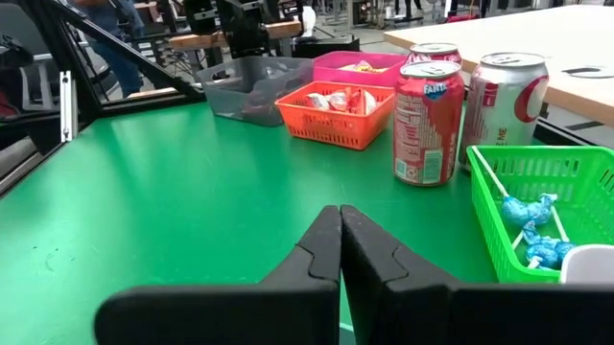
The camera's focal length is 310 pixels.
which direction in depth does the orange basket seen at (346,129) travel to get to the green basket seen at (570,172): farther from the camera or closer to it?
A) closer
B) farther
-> A) closer
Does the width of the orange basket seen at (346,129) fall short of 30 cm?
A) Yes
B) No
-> A) Yes
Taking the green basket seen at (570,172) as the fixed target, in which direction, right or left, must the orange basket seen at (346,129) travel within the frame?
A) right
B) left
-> A) right
